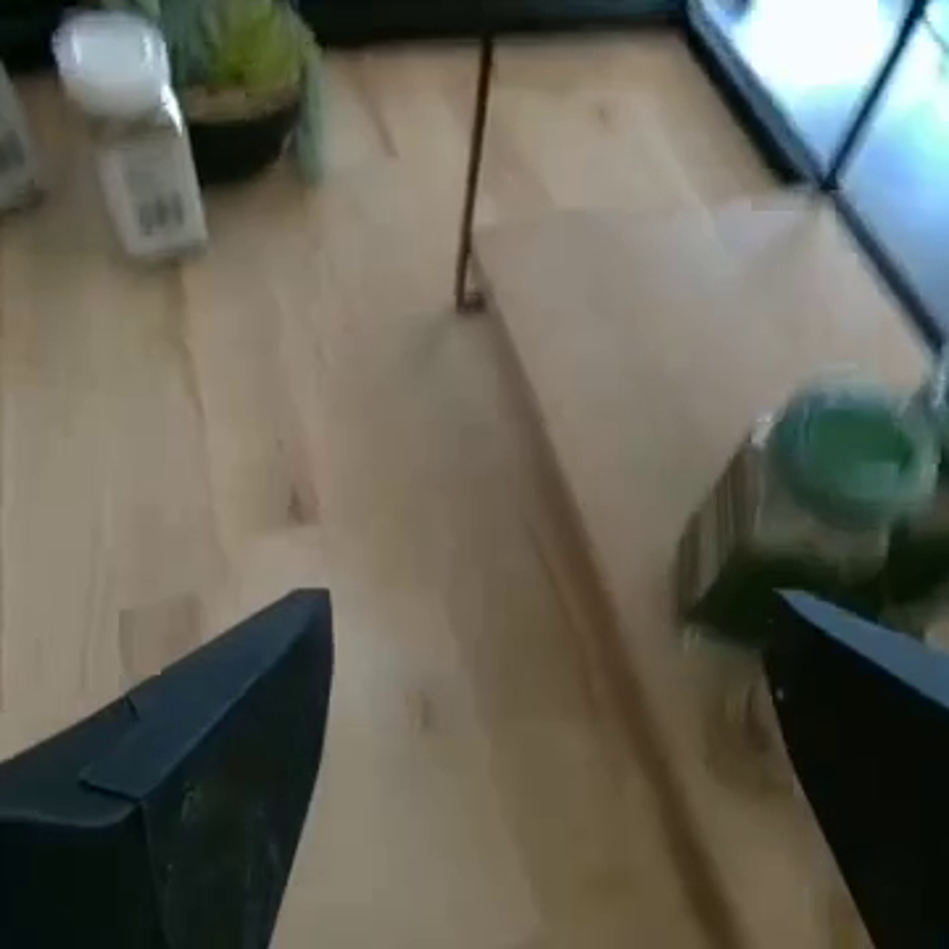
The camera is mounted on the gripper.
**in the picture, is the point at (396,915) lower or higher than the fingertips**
In the picture, the point at (396,915) appears lower than the fingertips.

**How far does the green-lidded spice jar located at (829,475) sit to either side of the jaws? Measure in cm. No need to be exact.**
9 centimetres right to line up with the green-lidded spice jar located at (829,475).

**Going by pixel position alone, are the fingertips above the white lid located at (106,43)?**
No.

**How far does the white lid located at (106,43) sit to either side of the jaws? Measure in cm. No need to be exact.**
17 centimetres left to line up with the white lid located at (106,43).

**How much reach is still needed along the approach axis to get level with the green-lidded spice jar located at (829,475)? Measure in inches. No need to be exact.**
Around 5 inches to go.

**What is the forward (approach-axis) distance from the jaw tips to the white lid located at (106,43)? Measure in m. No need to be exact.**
I'd say 0.30 metres.

